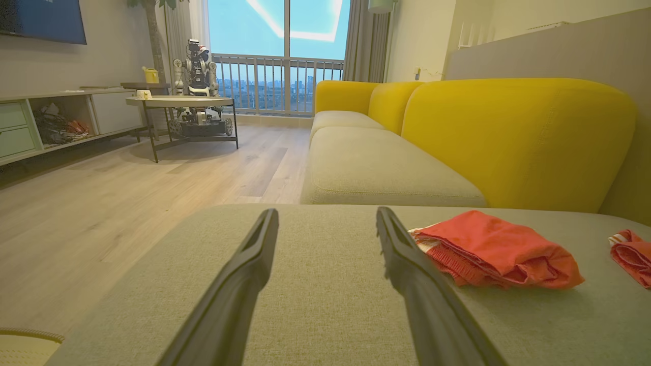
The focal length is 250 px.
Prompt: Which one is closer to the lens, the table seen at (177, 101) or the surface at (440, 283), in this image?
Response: the surface at (440, 283)

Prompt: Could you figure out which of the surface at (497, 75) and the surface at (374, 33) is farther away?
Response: the surface at (374, 33)

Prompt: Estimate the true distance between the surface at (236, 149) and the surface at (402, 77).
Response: 1.95 m

